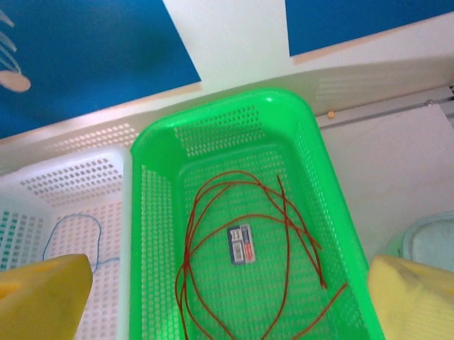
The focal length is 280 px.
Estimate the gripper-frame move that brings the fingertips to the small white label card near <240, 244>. right: 0.017 metres / down: 0.204 metres / forward: 0.241 metres
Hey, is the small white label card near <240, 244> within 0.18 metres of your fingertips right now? nope
